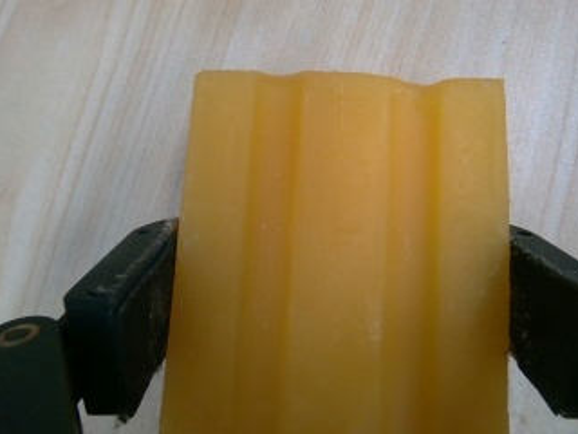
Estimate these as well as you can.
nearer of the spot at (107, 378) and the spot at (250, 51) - The spot at (107, 378).
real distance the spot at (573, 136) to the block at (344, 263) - 4 inches.
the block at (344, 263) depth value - 3 inches.
